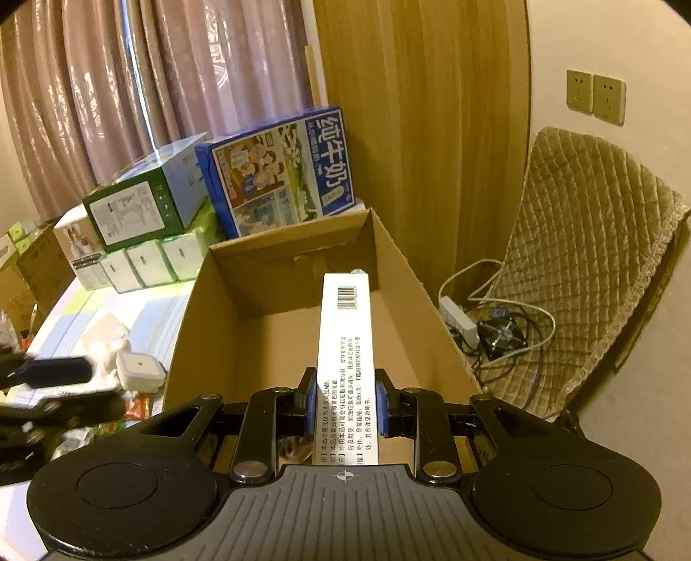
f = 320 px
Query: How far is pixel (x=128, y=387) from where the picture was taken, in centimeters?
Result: Maybe 34.0 cm.
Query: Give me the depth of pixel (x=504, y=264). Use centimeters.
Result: Roughly 79.4 cm.
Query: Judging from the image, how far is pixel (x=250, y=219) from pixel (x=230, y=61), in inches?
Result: I'd say 42.8 in.
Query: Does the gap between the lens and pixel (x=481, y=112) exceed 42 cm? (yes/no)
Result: Yes
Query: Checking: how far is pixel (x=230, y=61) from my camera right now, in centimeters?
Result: 107.2 cm or so.
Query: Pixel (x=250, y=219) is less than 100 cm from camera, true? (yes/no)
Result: Yes
